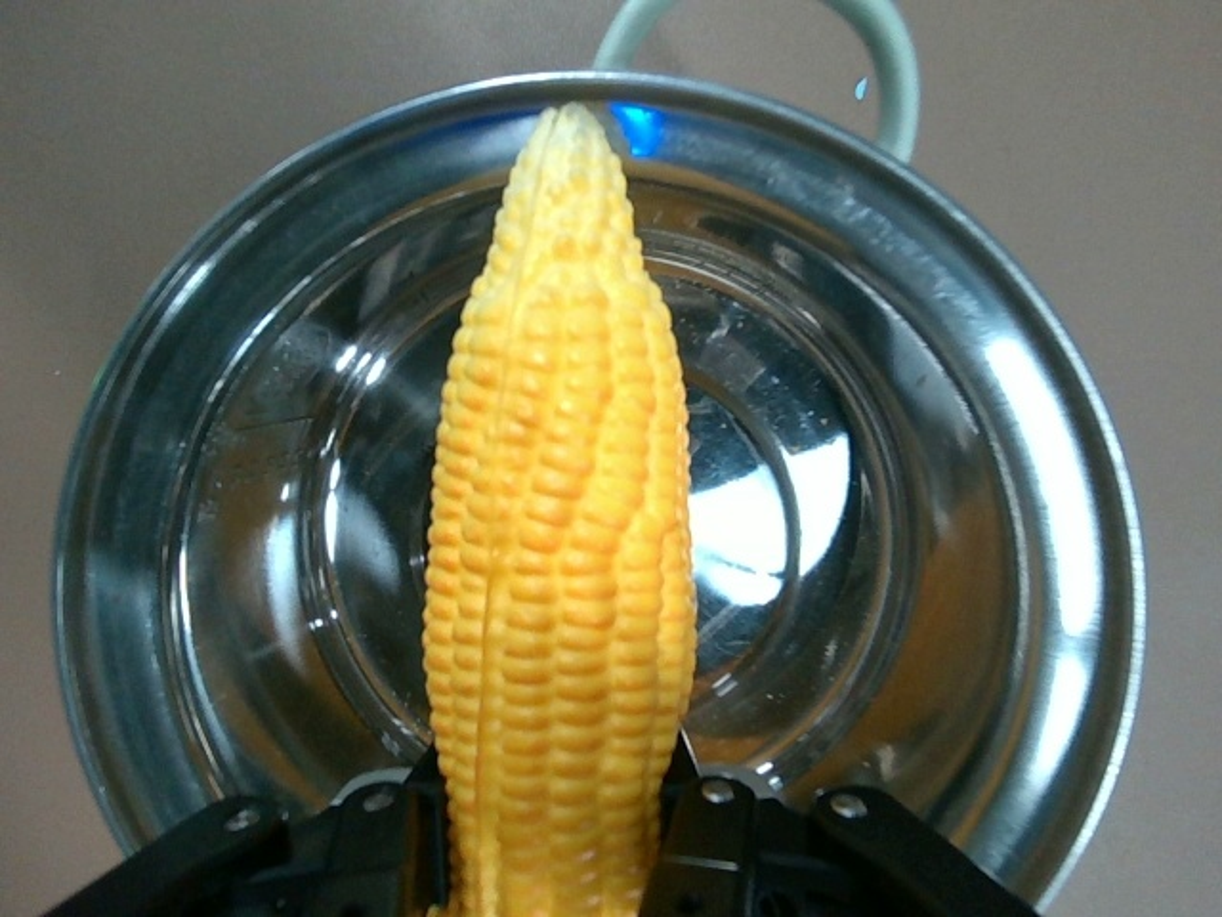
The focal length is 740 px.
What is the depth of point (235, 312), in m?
0.165
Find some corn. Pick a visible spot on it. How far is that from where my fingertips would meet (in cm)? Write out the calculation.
Where the fingertips would meet: pixel (566, 730), depth ≈ 16.4 cm
Corn: pixel (562, 593), depth ≈ 11.0 cm
Forward = object depth − fingertip depth = 11.0 − 16.4 = -5.4 cm
Right of the fingertips ≈ 0.3 cm
Down from the fingertips ≈ -4.0 cm
Distance = √(forward² + right² + down²) = √((-5.4)² + 0.3² + (-4.0)²) = 6.7 cm
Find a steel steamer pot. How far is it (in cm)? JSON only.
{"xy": [913, 520], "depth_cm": 22.0}
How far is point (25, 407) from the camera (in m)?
0.295
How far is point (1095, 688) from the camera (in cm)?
16.2
